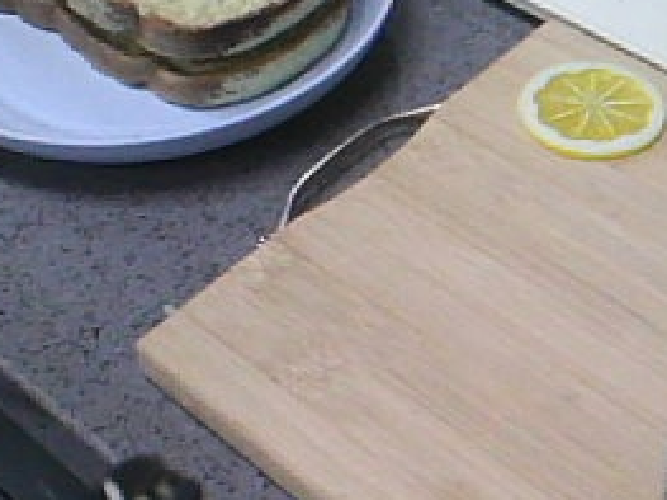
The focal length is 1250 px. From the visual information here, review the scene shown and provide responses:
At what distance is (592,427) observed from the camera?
39.2cm

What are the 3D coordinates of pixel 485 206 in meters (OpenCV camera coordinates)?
(0.056, -0.016, 0.460)

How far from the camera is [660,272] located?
1.422 feet

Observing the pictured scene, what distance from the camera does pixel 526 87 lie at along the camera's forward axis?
500 millimetres

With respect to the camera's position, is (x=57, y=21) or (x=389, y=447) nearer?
(x=389, y=447)

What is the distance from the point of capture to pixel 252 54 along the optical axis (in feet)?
1.68

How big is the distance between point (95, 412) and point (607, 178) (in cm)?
20.4

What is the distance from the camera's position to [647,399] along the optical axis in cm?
39.8

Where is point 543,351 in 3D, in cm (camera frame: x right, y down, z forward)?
(7.0, 3.4, 41.3)

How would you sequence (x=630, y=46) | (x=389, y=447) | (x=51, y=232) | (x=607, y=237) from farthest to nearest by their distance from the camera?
(x=630, y=46), (x=51, y=232), (x=607, y=237), (x=389, y=447)

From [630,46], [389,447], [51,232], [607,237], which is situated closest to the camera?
[389,447]

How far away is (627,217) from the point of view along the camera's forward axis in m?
0.45

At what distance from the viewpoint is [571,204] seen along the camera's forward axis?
0.46 metres

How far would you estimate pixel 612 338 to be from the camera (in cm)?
41.5

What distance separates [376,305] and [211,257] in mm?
75

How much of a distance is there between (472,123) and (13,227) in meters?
0.18

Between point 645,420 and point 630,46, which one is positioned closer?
point 645,420

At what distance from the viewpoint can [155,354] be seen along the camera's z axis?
423 millimetres

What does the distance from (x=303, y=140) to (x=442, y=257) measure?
0.326ft

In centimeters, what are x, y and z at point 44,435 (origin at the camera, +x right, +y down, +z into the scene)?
(-10.0, 6.4, 44.3)

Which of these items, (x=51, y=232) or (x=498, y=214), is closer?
(x=498, y=214)

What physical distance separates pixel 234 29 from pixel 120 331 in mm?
128

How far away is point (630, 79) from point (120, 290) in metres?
0.22
